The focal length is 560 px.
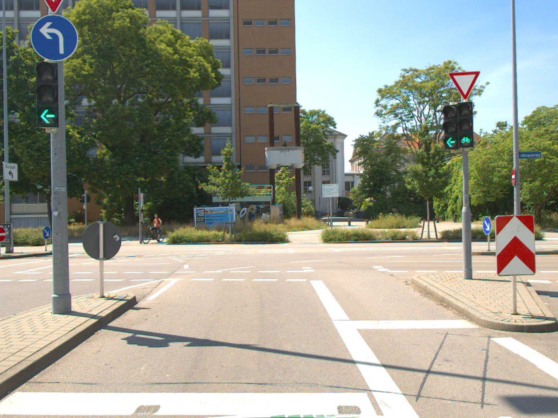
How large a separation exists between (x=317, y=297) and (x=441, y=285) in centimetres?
221

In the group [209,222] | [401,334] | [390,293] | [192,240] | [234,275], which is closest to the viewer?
[401,334]

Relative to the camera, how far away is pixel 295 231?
42.6m

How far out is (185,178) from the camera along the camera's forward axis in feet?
158

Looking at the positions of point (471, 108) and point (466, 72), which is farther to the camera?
point (471, 108)

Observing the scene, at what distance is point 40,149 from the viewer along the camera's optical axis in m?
42.2

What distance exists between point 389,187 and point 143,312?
59.2 metres

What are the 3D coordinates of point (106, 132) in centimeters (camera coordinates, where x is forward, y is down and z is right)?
(4443, -578, -1357)

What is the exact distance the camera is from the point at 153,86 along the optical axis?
4550cm

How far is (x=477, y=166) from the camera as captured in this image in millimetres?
39919

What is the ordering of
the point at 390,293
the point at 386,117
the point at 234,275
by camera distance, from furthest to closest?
the point at 386,117
the point at 234,275
the point at 390,293

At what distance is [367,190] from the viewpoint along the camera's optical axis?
73193 millimetres

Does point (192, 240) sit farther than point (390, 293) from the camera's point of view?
Yes

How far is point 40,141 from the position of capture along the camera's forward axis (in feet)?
139

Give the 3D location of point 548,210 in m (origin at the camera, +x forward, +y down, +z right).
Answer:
(48.33, 0.17, 23.21)

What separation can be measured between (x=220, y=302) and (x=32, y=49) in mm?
4402

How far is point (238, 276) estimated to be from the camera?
12.6 meters

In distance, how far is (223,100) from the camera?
73353 millimetres

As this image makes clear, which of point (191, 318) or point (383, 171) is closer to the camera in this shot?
point (191, 318)

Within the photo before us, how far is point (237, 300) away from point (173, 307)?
44.4 inches

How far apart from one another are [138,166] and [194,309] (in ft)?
126

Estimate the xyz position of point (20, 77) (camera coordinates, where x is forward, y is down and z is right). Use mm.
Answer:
(45012, -10004, -20551)

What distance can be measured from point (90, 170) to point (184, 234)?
12981 mm
